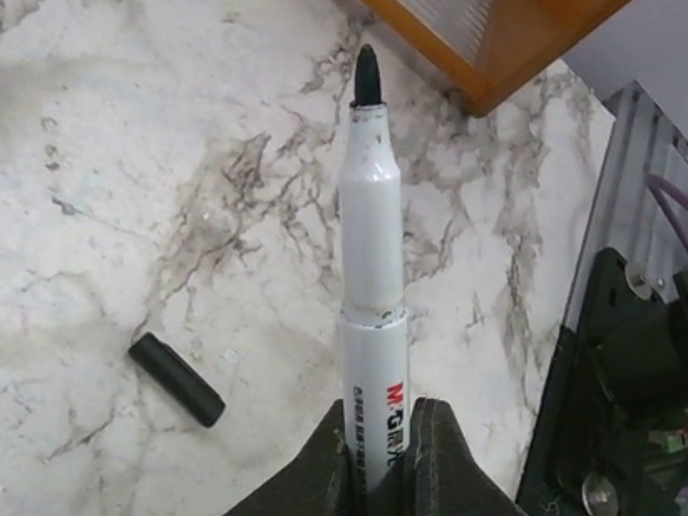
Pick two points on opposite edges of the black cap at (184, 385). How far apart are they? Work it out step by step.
Physical size ≈ 4.1 cm
Endpoints: (137, 339), (218, 417)
Size in pixels = √((218 − 137)² + (417 − 339)²) = 112 px
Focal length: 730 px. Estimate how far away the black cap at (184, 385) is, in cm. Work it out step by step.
Depth = focal length × physical size ÷ size in pixels = 730 × 4.1 ÷ 112 = 26.7 cm
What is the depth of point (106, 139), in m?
0.29
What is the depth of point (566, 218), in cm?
50.1
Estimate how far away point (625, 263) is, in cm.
51.5
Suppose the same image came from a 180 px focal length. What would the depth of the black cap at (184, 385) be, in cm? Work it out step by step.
Depth = focal length × physical size ÷ size in pixels = 180 × 4.1 ÷ 112 = 6.6 cm
